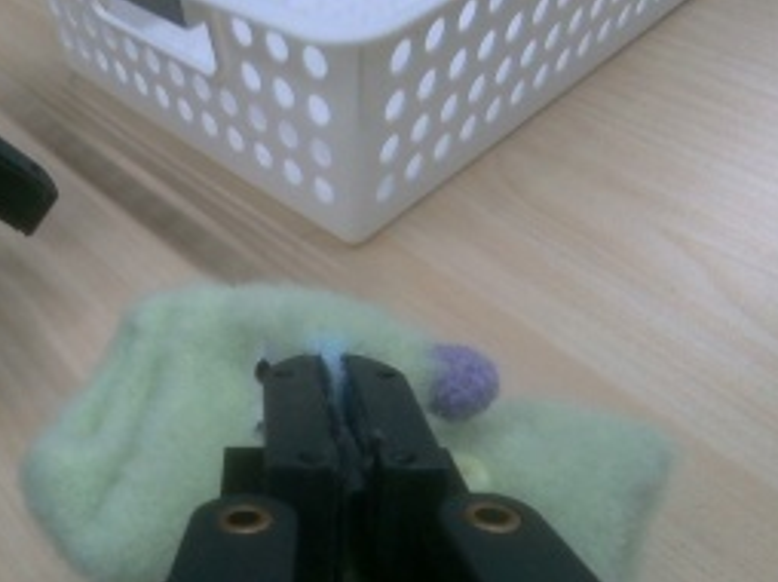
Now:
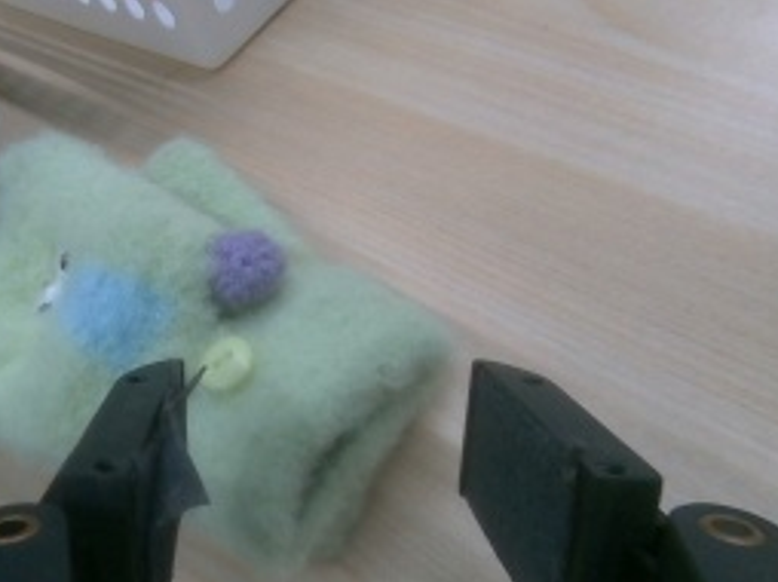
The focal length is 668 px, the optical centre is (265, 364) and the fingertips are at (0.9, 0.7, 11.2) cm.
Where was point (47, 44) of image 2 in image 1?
[185, 172]
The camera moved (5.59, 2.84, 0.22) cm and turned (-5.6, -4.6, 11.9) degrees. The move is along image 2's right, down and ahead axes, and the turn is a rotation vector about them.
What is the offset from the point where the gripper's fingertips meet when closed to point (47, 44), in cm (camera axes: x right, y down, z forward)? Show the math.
In image 1: (185, 172)
Lens distortion: small
Without the rotation = (185, 172) rotated by (5.6, 4.6, -11.9) degrees = (191, 117)
Disparity in x = 191 - 47 = 144 px
Pixels from centre = 191 - 265 = -74 px
Depth = (focal length × move right - pixels from centre × move ahead) / disparity = (668 × 5.59 - (-74) × 0.22) / 144 = (3734.12 - (-16.28)) / 144 = 3750.4 / 144 = 26.0 cm
Right of the camera = (x - centre x) × depth / focal length = (47 - 265) × 26.0 / 668 = -8.5 cm
Down from the camera = (y - centre y) × depth / focal length = (44 - 364) × 26.0 / 668 = -12.5 cm
From the fingertips = (right, down, depth) - fingertips = (-8.5, -12.5, 26.0) - (0.9, 0.7, 11.2) = (-9.4, -13.2, 14.8) cm
Is that point where the fingertips would close? no
